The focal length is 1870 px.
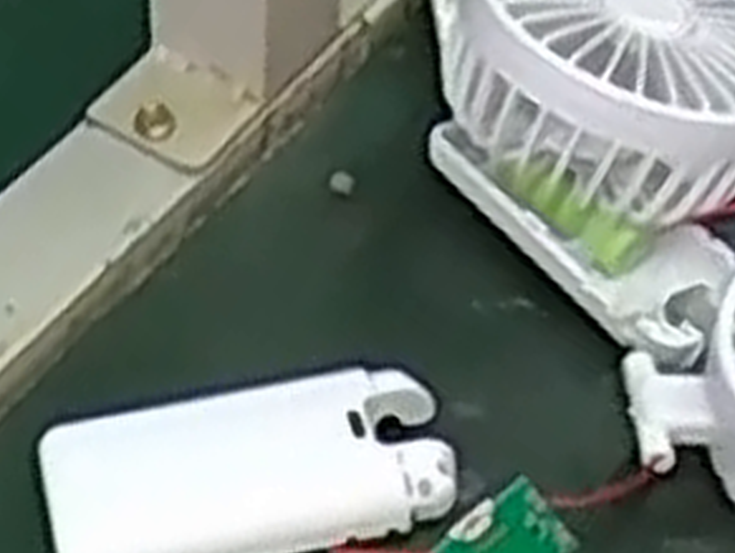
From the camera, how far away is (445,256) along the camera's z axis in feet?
1.643

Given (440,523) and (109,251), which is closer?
(440,523)

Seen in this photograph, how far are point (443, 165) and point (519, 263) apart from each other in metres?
0.035

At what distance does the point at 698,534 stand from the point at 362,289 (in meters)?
0.110

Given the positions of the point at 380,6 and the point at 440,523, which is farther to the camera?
the point at 380,6

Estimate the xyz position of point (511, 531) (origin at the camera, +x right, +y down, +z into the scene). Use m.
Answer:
(0.032, 0.056, 0.424)

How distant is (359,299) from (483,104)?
6.2 centimetres

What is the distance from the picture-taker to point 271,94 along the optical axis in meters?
0.524

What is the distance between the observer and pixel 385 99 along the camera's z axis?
52.8cm

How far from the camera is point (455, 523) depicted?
42.4 cm

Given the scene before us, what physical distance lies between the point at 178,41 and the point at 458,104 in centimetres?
8.8

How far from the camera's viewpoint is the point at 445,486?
1.429 ft

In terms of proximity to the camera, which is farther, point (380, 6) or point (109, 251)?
point (380, 6)

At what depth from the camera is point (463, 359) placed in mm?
482

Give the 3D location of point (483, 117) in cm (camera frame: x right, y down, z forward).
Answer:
(3.0, -4.1, 48.1)

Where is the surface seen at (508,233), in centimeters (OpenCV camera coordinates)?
(3.7, -1.1, 49.2)

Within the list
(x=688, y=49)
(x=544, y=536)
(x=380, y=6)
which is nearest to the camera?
(x=544, y=536)

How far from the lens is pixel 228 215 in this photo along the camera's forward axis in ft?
1.679

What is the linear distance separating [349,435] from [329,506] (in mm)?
17

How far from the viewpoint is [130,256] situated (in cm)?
49.5

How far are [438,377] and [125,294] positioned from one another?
0.086 m

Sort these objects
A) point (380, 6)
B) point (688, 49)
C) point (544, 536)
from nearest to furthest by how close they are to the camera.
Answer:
1. point (544, 536)
2. point (688, 49)
3. point (380, 6)

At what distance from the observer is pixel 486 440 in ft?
1.519
